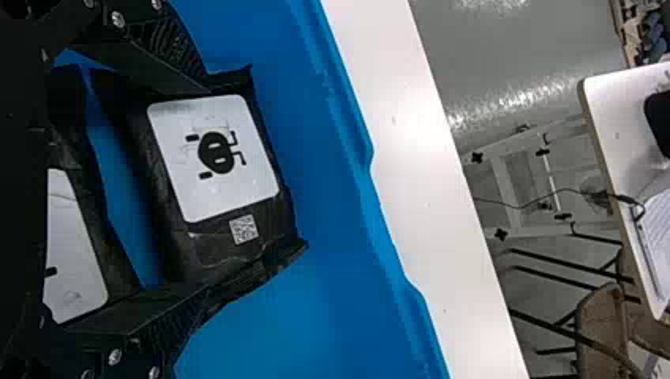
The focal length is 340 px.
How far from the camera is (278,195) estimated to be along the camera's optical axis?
0.726ft

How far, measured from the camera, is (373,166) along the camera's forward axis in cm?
29.8

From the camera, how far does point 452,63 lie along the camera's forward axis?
1.740 meters

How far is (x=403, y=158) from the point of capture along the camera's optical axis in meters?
0.321

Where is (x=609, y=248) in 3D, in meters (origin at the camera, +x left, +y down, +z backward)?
(-1.968, 0.436, -2.433)

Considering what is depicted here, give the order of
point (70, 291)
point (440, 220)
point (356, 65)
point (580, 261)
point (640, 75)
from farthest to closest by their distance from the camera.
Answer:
point (580, 261) → point (640, 75) → point (440, 220) → point (356, 65) → point (70, 291)

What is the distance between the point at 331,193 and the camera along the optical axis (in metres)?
0.213

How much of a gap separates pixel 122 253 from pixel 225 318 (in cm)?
7.5

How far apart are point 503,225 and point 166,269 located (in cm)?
183.6

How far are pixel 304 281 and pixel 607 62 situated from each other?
13.269 ft

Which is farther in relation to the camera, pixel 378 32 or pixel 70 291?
pixel 378 32

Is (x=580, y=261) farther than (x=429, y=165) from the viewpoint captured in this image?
Yes

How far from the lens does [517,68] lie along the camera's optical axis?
2.118 m

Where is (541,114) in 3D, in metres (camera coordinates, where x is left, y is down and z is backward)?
(-1.337, -0.480, -2.205)

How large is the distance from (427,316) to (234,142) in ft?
0.515

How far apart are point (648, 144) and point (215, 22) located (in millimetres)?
1235

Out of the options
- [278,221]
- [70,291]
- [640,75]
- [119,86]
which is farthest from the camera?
[640,75]

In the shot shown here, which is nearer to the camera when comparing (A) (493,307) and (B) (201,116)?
(B) (201,116)

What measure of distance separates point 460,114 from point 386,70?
153.0 centimetres

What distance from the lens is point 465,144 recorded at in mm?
1690

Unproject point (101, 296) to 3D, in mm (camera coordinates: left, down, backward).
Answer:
(105, 49, -152)

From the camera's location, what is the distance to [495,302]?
37.2cm

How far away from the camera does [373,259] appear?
204 mm
